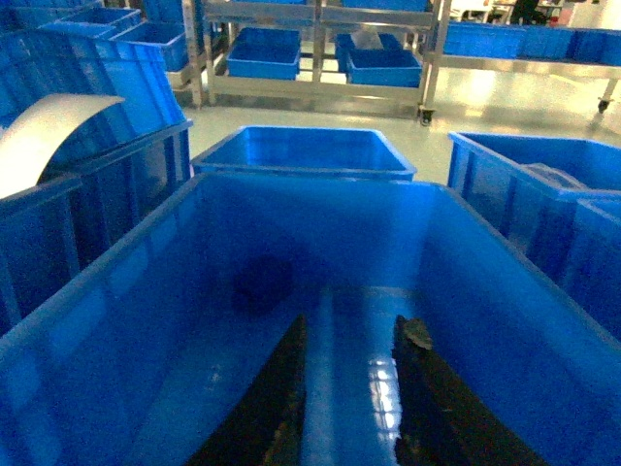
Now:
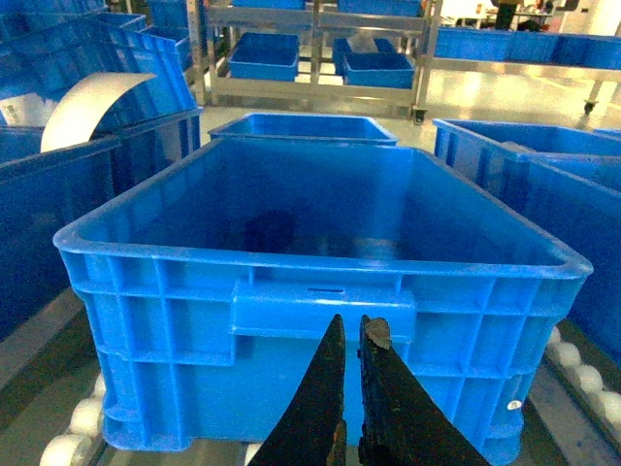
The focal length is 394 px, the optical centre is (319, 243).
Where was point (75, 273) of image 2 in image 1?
out of view
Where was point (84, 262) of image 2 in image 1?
out of view
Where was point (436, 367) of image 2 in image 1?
out of view
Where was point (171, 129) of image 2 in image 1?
[153, 150]
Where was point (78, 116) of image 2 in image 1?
[25, 153]
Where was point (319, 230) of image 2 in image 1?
[322, 278]
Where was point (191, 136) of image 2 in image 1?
[179, 154]
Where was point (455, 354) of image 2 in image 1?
out of view
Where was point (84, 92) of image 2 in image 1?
[34, 122]
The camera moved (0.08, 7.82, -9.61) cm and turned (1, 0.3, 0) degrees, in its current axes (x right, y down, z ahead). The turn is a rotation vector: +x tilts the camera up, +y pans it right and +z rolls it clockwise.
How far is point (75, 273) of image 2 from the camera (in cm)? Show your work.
Same point in image 1: out of view, so can't triangulate
Depth by eye ≈ 22.4 cm
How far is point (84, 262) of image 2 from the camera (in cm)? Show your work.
Same point in image 1: out of view, so can't triangulate
Depth by eye ≈ 22.5 cm
